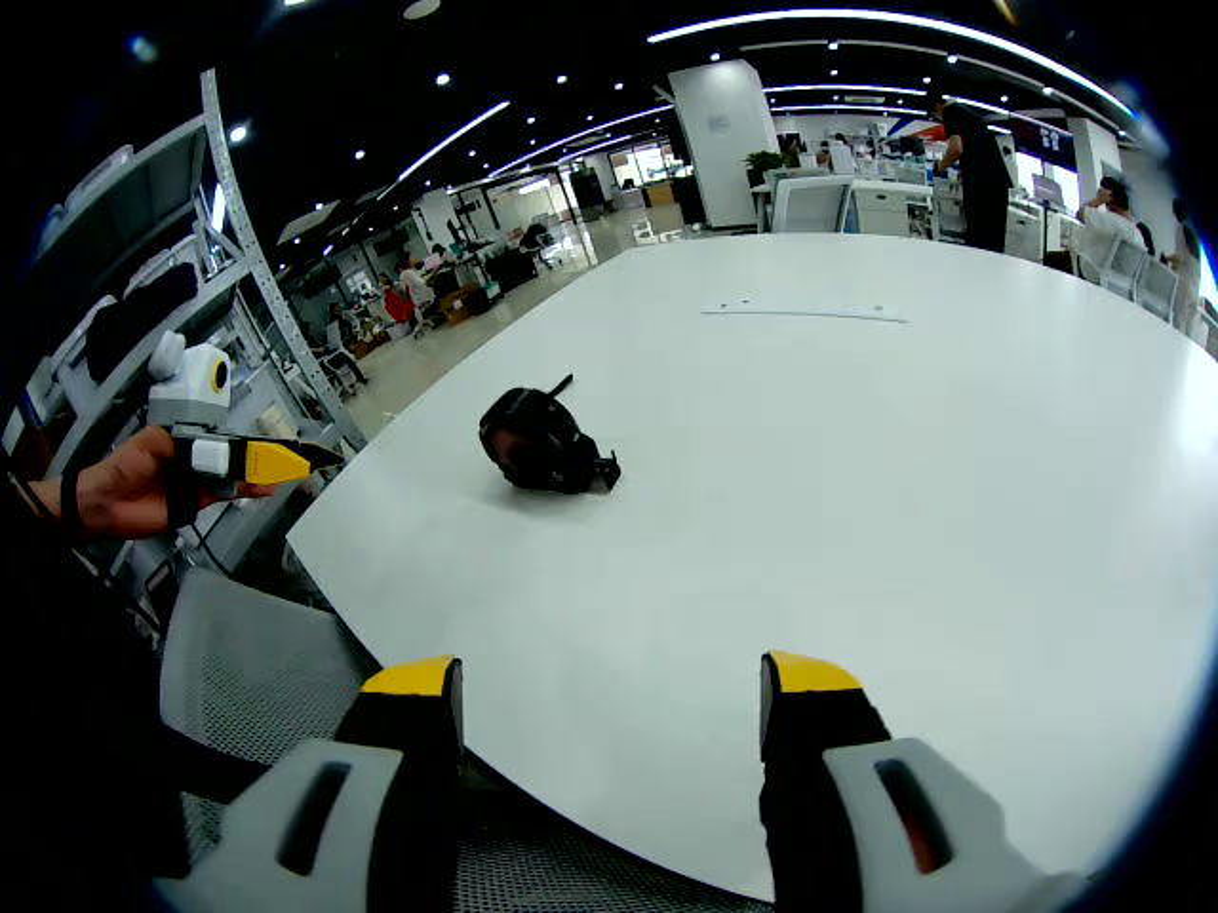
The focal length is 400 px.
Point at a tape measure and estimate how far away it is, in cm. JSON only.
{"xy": [543, 444], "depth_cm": 30.4}
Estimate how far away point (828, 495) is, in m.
0.253
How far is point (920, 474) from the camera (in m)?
0.235
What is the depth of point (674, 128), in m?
4.155
